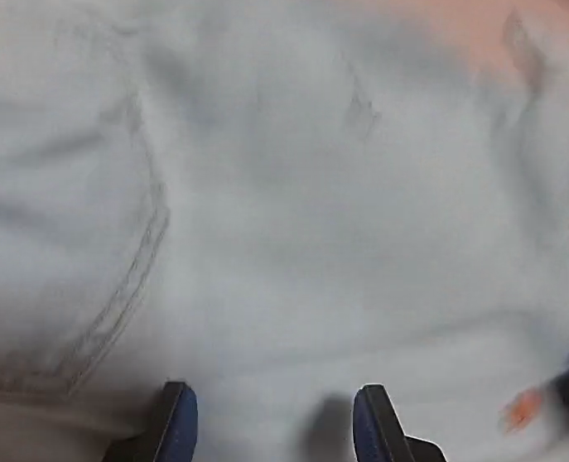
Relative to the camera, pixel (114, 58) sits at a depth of 0.163 m.
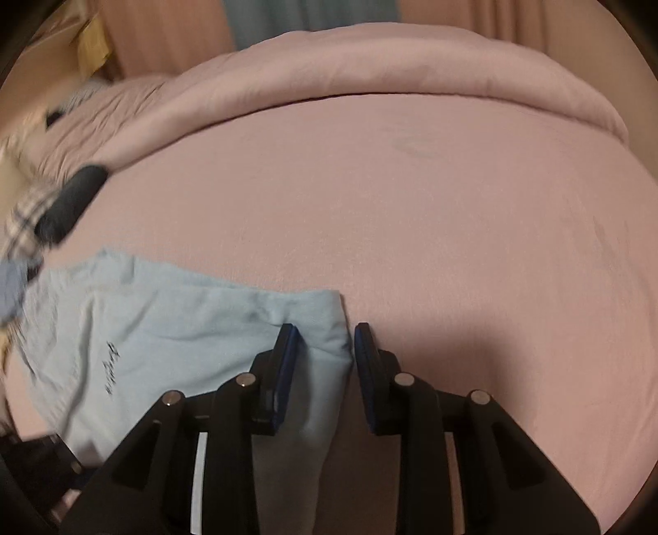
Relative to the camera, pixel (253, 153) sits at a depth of 0.264 m.
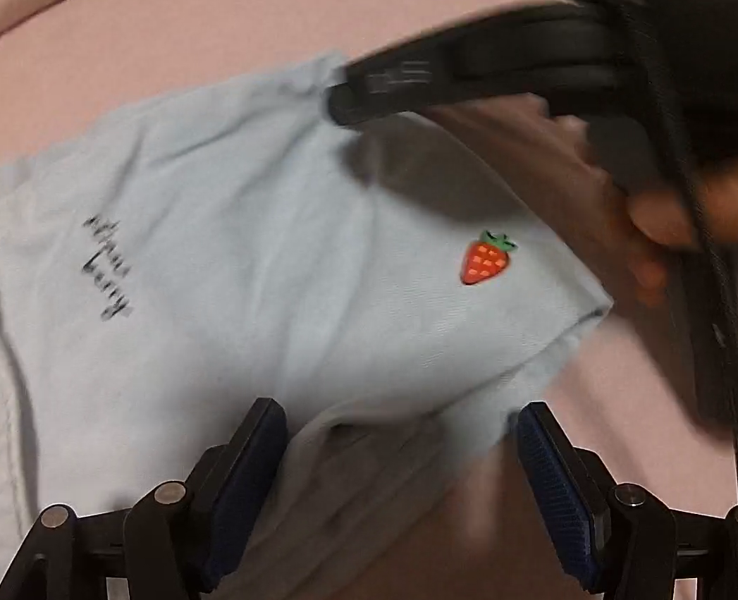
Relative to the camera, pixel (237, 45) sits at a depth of 0.228 m.
